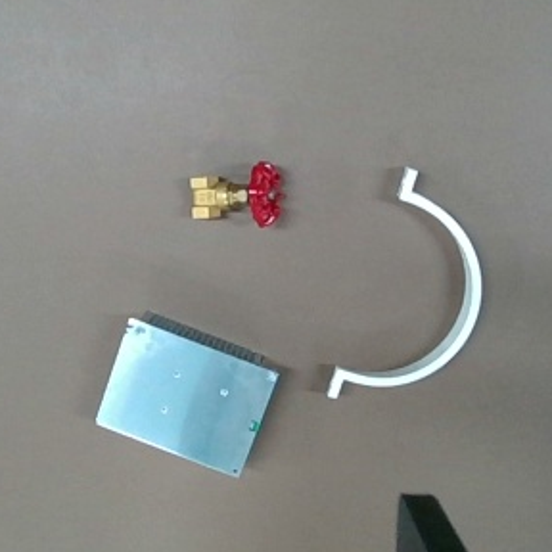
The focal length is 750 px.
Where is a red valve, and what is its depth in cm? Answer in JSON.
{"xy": [267, 179], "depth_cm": 58.3}
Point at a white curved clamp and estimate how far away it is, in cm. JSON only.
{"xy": [416, 370], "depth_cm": 60.2}
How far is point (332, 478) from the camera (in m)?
0.647
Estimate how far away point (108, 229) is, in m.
0.640
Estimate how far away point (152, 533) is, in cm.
67.3
